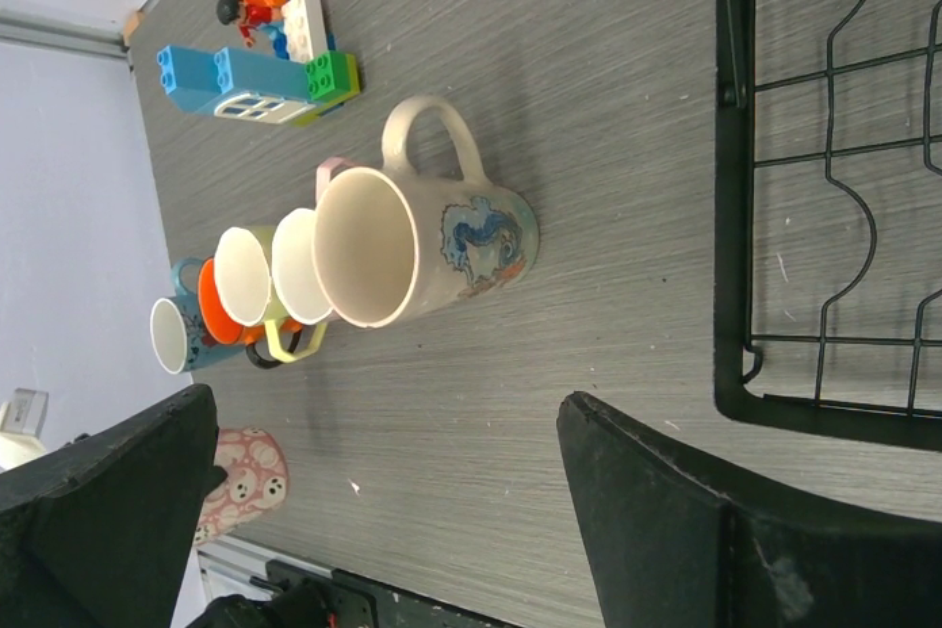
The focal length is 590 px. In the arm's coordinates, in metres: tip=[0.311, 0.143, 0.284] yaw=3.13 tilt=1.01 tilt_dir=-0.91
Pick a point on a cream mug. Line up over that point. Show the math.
Cream mug: at (428, 244)
Going straight down, the gripper lands at: (715, 313)
Offset right in the image ≈ -0.108 m
Offset up in the image ≈ 0.039 m
Image right, in the arm's axes = (cos(yaw), sin(yaw)) = (cos(3.13), sin(3.13)) = (-1.000, 0.012)
Image up, in the arm's axes = (-sin(yaw), cos(yaw)) = (-0.012, -1.000)
Move = offset right × image right + offset up × image up = -0.108 × (-1.000, 0.012) + 0.039 × (-0.012, -1.000) = (0.108, -0.040) m
Goal = tip + move = (0.311, 0.143) + (0.108, -0.040) = (0.419, 0.103) m
Length of the move = √(0.108² + (-0.040)²) = 0.115 m
Lined up before moving (within 0.02 m)? 0.115 ≥ 0.02, so no
